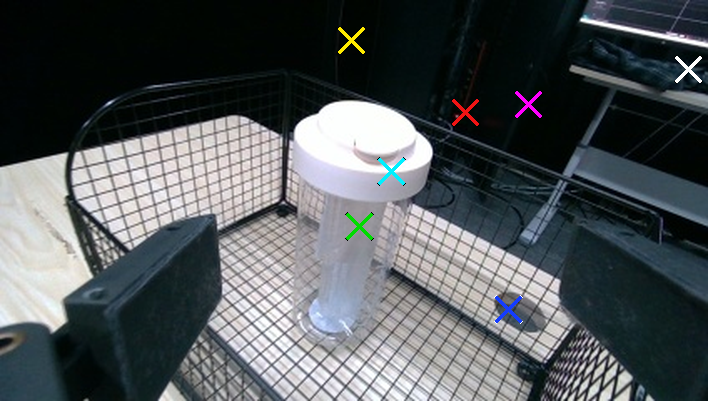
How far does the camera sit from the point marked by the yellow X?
150.0 centimetres
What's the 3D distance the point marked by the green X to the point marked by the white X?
139.6 centimetres
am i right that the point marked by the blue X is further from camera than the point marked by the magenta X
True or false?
false
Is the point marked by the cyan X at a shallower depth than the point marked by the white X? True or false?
true
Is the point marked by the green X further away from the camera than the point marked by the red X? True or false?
false
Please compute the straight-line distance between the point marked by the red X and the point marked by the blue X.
155.8 centimetres
